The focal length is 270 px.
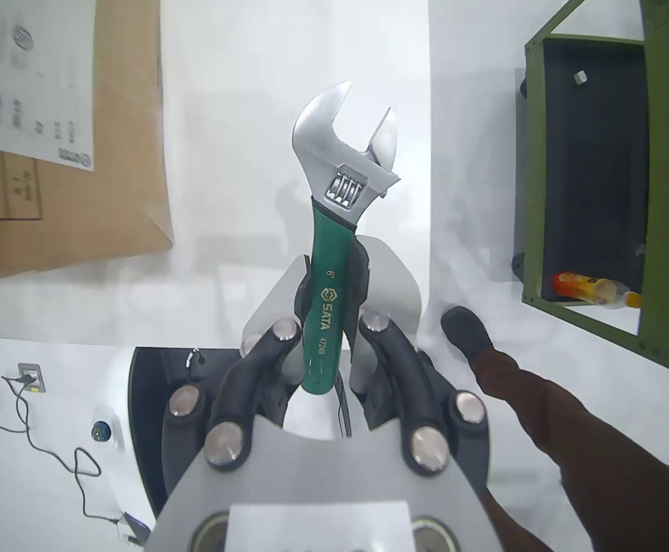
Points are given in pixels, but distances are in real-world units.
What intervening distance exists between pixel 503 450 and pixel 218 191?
45.83 inches

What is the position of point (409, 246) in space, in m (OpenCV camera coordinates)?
(0.057, -0.023, 0.215)

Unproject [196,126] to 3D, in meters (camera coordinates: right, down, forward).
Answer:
(-0.113, -0.120, 0.209)

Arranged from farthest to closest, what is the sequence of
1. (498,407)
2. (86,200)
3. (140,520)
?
(498,407), (140,520), (86,200)

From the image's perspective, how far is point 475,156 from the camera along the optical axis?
0.783 metres

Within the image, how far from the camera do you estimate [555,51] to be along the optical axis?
0.582m

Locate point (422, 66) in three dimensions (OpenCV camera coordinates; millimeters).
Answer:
(66, -158, 189)

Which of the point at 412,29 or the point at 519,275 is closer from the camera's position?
the point at 412,29

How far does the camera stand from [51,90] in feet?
0.414

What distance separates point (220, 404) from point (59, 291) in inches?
11.58

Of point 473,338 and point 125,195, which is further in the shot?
point 473,338

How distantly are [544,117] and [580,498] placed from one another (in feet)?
2.473

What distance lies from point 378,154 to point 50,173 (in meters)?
0.170

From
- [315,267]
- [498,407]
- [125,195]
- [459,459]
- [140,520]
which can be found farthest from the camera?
[498,407]

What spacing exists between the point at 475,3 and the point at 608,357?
1206mm

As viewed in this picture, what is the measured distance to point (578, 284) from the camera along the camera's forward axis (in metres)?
0.620

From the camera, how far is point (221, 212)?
0.722ft

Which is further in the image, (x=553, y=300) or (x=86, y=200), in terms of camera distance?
(x=553, y=300)

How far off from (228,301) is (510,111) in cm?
95.5

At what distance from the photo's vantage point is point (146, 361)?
0.616 metres

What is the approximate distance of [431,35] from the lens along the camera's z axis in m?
0.726

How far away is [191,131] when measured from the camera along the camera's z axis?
0.210 metres

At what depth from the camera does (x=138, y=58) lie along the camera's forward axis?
0.597 ft
